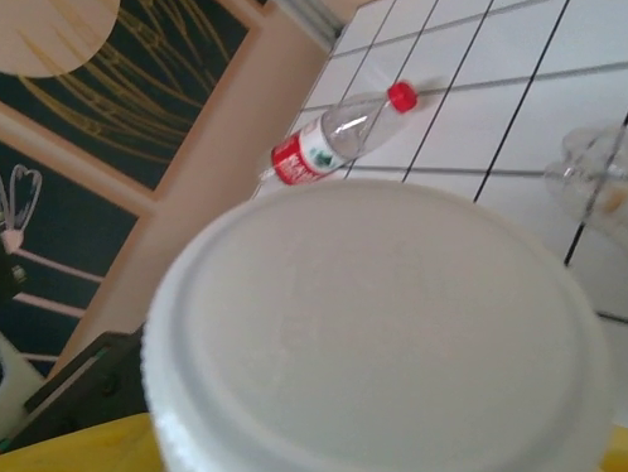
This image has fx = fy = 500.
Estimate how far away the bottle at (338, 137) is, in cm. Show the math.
Actual size ≈ 6.1 cm
Endpoints: (325, 112), (351, 159)
Size in pixels = √((351 − 325)² + (159 − 112)²) = 54 px
Distance from the camera = focal length × actual size ÷ size in pixels = 500 × 6.1 ÷ 54 = 56.5 cm
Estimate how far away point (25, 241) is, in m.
0.666
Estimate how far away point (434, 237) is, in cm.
7.0
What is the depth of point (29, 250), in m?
0.670
